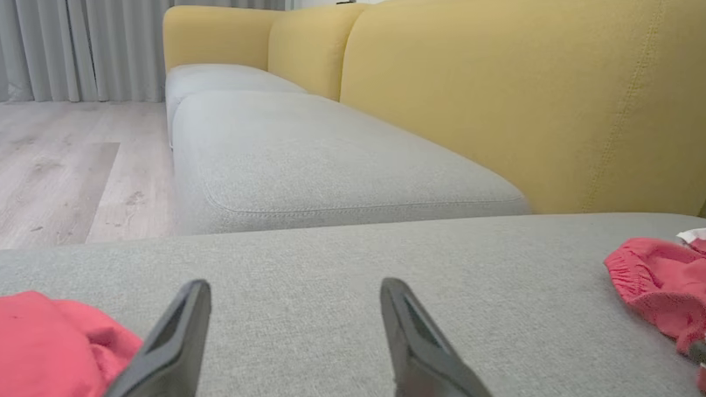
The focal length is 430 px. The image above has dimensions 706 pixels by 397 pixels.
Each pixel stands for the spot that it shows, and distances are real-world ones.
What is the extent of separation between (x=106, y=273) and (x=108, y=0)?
341.2cm

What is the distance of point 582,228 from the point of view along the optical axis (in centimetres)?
51.8

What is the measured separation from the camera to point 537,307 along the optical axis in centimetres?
31.8

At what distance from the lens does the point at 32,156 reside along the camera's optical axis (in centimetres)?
175.1

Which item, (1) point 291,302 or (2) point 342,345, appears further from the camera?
(1) point 291,302

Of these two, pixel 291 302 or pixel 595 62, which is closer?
pixel 291 302

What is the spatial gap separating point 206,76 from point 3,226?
3.504ft

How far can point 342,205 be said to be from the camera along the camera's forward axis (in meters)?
0.61

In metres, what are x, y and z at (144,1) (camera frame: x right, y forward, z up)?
(-1.493, 3.086, 1.416)

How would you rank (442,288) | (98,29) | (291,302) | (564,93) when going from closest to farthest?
(291,302)
(442,288)
(564,93)
(98,29)

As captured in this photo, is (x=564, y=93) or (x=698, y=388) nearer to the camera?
(x=698, y=388)

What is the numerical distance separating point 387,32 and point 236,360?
1.28m

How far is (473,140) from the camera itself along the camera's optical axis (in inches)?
38.45

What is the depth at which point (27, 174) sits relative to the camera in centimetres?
153.7

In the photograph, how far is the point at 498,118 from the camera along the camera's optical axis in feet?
2.99

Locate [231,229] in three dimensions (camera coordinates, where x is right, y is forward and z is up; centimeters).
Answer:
(-16.5, 56.6, -4.1)

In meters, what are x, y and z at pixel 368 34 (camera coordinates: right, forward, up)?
(0.043, 1.482, 0.522)

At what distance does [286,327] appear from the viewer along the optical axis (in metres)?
0.26

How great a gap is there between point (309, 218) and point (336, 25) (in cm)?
128.4

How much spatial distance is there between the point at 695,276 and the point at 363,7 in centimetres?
154.4

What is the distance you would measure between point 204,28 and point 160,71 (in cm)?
93.9

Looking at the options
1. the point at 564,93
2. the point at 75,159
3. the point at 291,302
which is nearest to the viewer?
the point at 291,302

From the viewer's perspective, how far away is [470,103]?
991mm
